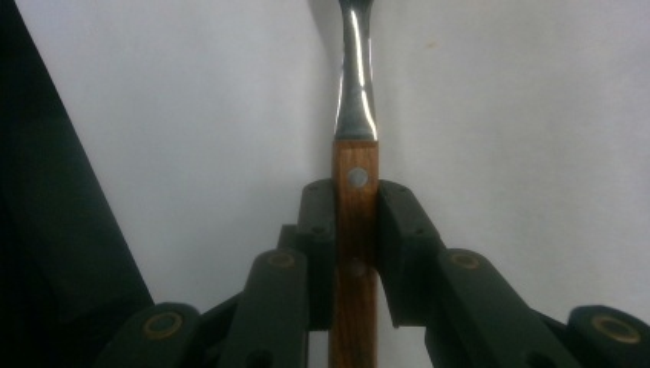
Along the camera's viewing axis, the spot at pixel 195,206 is 4.6 inches out.
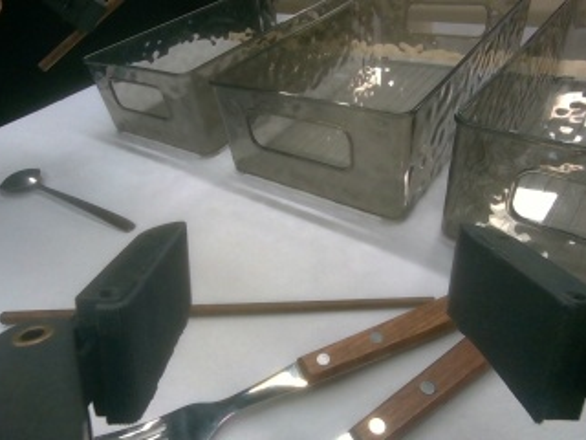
Along the camera's viewing axis, the spot at pixel 202,259 is 10.1 inches out.
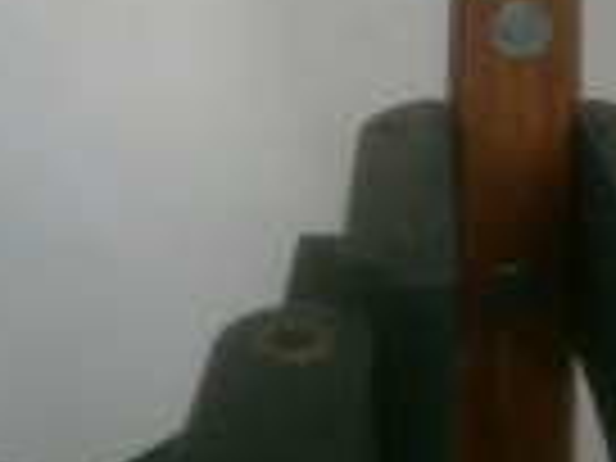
Along the camera's viewing axis, the spot at pixel 233,106 is 6.9 inches out.
